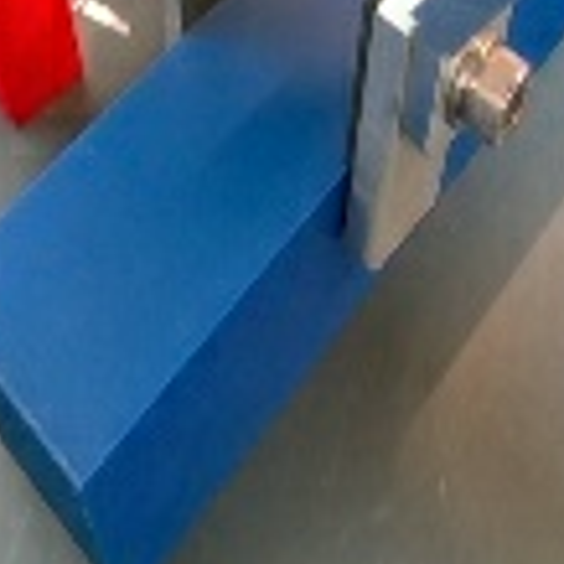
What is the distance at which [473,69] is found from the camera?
4.88 inches

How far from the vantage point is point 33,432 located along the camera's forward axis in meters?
0.12

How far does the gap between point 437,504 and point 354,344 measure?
0.093 ft

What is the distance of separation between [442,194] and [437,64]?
0.185 feet

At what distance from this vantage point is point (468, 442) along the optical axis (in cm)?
15.0

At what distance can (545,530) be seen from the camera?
0.468 ft

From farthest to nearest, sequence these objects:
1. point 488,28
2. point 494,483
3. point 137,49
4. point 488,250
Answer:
point 137,49 > point 488,250 > point 494,483 > point 488,28

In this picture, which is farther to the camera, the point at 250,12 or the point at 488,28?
the point at 250,12

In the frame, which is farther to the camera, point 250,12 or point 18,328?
point 250,12

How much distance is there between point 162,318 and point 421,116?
48 millimetres

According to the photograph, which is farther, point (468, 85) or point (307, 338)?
point (307, 338)

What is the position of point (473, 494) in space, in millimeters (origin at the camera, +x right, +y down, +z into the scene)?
(34, 28, 146)

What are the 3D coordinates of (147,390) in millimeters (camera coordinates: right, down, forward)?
(-21, 13, 127)

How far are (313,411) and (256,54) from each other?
0.177 feet

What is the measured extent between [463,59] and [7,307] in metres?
0.08

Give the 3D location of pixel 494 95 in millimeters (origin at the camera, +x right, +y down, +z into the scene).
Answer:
(32, -21, 123)

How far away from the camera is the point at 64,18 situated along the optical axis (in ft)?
0.60

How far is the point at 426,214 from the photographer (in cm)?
17.3

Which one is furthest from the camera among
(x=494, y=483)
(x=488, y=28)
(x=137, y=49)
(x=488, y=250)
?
(x=137, y=49)

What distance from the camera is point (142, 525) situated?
141 mm

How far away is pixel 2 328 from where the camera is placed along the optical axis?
0.430ft

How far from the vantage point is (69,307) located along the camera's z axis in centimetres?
13.4

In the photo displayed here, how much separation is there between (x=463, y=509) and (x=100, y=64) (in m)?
0.12
